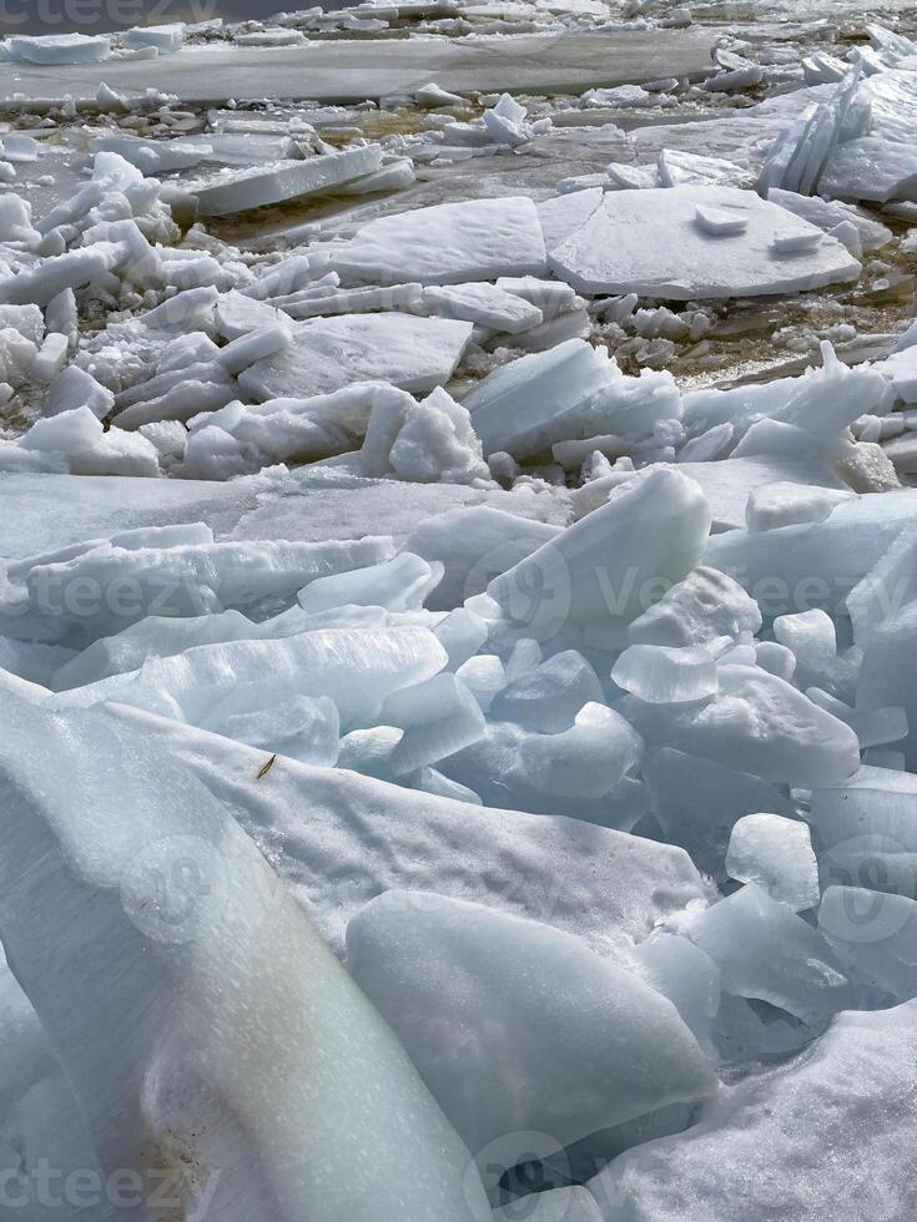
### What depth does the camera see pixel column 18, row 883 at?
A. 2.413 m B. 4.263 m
A. 2.413 m

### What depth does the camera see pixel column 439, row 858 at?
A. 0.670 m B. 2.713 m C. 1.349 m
B. 2.713 m

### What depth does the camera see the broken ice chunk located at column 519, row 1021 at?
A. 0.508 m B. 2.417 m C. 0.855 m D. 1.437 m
B. 2.417 m

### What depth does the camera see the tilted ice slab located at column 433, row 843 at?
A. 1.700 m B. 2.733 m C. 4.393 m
B. 2.733 m

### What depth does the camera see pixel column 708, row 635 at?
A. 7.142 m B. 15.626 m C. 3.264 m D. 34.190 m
C. 3.264 m

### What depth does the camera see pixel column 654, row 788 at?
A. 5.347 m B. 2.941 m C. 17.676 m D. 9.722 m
B. 2.941 m

